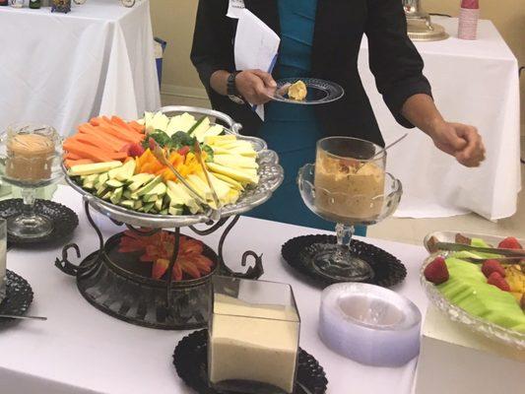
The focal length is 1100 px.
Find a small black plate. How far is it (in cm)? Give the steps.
Pixel: (358, 248)
Edge pixels: (281, 250), (406, 270)
Size in the image = √((406 − 281)² + (270 − 250)²) = 127 px
Actual size ≈ 21.4 cm
Depth = focal length × actual size ÷ size in the image = 1100 × 21.4 ÷ 127 = 185.4 cm
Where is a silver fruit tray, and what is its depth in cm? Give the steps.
Pixel: (241, 206)
Edge pixels: (96, 210), (277, 161)
Size in the image = √((277 − 96)² + (210 − 161)²) = 188 px
Actual size ≈ 27.5 cm
Depth = focal length × actual size ÷ size in the image = 1100 × 27.5 ÷ 188 = 160.9 cm
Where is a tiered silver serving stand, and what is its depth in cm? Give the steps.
Pixel: (167, 292)
Edge pixels: (97, 307), (278, 158)
Size in the image = √((278 − 97)² + (307 − 158)²) = 234 px
Actual size ≈ 35.7 cm
Depth = focal length × actual size ÷ size in the image = 1100 × 35.7 ÷ 234 = 167.8 cm
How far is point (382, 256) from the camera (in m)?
1.898
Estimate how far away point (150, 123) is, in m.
1.808
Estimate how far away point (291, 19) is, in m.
2.216
